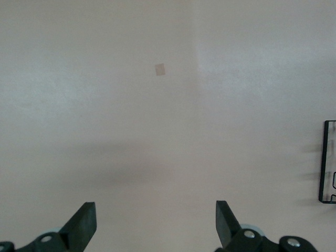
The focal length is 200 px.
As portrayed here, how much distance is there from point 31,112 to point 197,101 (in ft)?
1.530

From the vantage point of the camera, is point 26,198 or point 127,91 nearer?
point 127,91

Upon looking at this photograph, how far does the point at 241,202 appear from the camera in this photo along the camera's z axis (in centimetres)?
57.2

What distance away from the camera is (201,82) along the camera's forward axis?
538mm

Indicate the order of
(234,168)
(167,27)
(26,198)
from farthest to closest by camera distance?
(26,198) → (234,168) → (167,27)

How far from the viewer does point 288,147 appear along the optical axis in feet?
1.799

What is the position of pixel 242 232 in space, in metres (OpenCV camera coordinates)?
(0.039, 0.056, 0.108)

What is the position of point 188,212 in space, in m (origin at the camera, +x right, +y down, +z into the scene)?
(0.055, 0.241, 0.583)

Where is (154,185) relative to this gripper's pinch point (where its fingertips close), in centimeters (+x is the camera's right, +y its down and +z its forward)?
(-3.1, 9.9, 41.3)

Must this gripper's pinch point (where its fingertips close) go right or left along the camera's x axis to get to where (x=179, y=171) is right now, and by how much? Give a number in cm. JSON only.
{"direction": "right", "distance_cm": 3.7}

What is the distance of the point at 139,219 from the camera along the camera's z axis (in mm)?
592

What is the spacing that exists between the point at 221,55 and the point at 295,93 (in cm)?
22.1

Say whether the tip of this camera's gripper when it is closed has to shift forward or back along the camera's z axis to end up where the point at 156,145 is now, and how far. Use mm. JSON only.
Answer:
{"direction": "forward", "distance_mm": 399}

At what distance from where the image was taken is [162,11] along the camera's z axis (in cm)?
52.2

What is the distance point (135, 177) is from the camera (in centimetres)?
57.8

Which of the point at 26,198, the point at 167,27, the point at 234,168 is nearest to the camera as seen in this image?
the point at 167,27

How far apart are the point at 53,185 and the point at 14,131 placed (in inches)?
7.51

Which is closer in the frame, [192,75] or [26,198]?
[192,75]

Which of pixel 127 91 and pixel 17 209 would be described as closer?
pixel 127 91

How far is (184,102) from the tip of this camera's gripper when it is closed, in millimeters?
408

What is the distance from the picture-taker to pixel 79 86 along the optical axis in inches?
21.79

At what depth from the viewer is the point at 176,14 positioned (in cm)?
52.1

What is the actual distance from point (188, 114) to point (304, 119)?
0.309 meters

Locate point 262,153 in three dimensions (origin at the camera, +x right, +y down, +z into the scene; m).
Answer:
(0.254, 0.070, 0.553)

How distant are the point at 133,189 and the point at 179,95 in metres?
0.297

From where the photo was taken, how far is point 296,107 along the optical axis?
535 millimetres

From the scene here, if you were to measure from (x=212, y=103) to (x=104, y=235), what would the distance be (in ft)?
1.638
